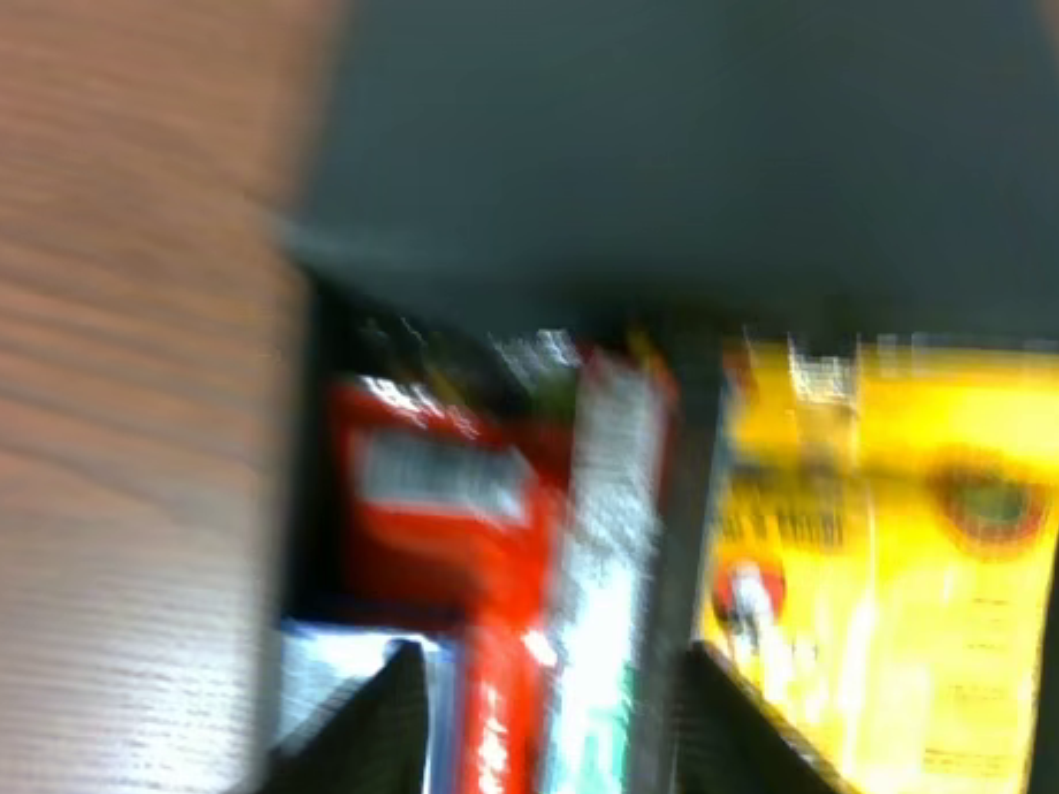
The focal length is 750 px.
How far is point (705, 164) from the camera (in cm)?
16.9
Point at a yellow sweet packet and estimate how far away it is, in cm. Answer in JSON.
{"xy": [910, 447], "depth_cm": 18.0}
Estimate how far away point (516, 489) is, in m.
0.182
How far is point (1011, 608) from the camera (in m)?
0.172
